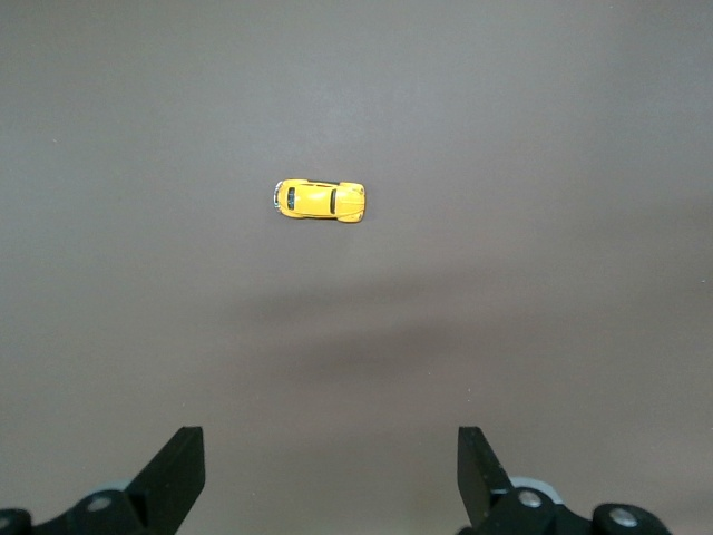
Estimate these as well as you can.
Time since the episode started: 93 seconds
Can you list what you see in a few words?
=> Yellow toy car, grey surface, black gripper fingers.
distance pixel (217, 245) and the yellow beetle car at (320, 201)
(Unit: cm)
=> The distance from pixel (217, 245) to the yellow beetle car at (320, 201) is 14.9 centimeters.
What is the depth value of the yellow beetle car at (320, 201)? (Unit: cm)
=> Looking through the camera, the yellow beetle car at (320, 201) is about 50.5 centimeters away.
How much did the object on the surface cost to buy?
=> Can't tell from the photo.
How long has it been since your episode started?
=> It has been 93 seconds since the episode started.
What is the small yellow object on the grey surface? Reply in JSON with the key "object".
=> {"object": "toy car"}
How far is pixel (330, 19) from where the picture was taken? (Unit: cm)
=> Along the camera's viewing axis, pixel (330, 19) is 49.4 centimeters out.
